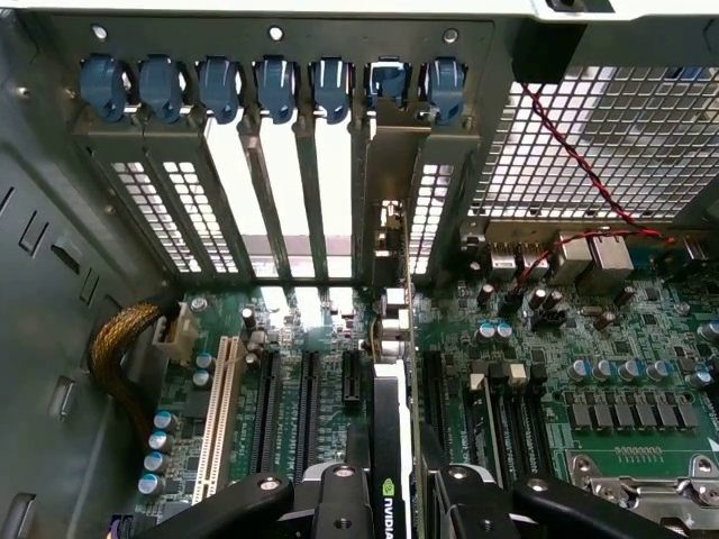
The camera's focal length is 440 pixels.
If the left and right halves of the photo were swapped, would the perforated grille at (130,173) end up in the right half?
yes

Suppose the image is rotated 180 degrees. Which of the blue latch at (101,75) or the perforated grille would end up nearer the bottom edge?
the blue latch

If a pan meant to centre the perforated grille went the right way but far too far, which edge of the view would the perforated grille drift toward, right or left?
right

